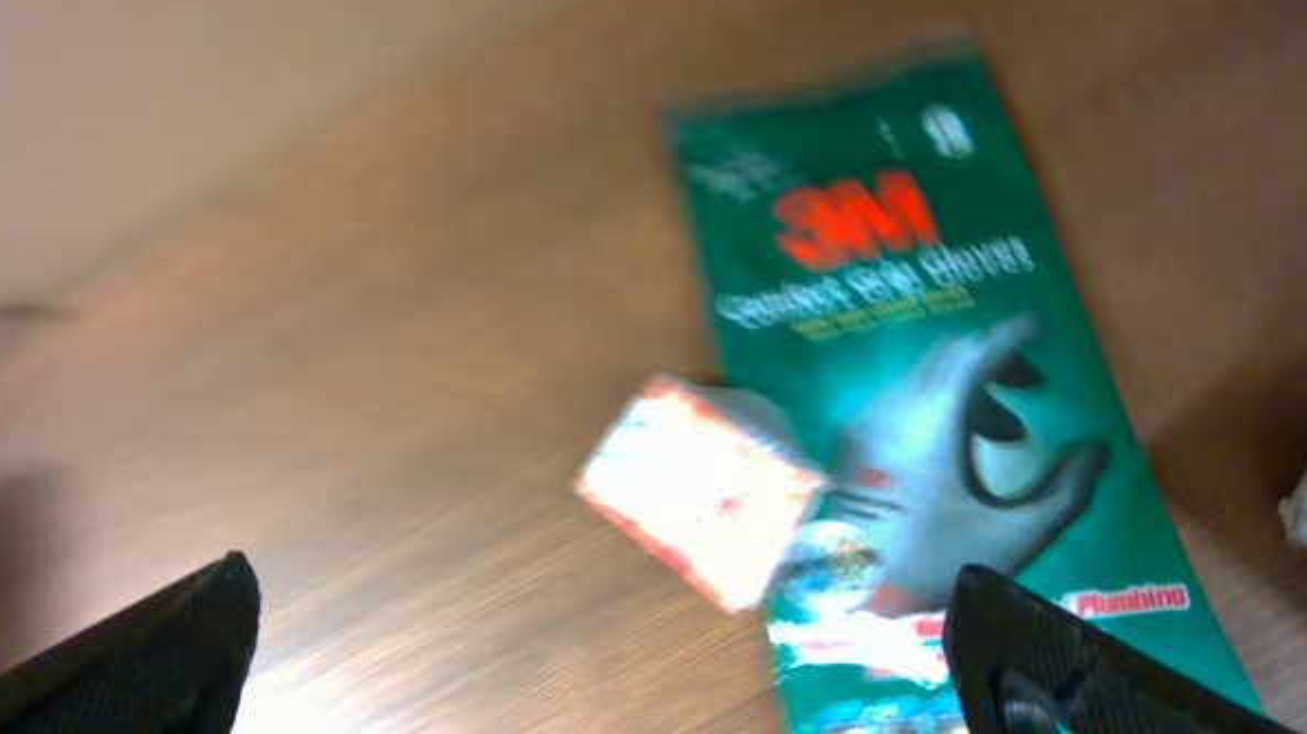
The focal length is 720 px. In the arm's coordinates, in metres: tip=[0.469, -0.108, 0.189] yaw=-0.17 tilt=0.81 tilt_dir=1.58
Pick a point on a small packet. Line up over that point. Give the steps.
Small packet: at (699, 479)
Where the gripper would land: (702, 604)
Gap right in the picture ≈ 0.003 m
Gap up in the picture ≈ 0.044 m
Picture right, in the arm's axes = (cos(yaw), sin(yaw)) = (cos(-0.17), sin(-0.17)) = (0.986, -0.169)
Picture up, in the arm's axes = (-sin(yaw), cos(yaw)) = (0.169, 0.986)
Move = gap right · picture right + gap up · picture up = 0.003 · (0.986, -0.169) + 0.044 · (0.169, 0.986) = (0.010, 0.043) m
Goal = tip + move = (0.469, -0.108) + (0.010, 0.043) = (0.479, -0.065) m
Length of the move = √(0.010² + 0.043²) = 0.044 m
Lined up to begin with (within 0.02 m)? 0.044 ≥ 0.02, so no
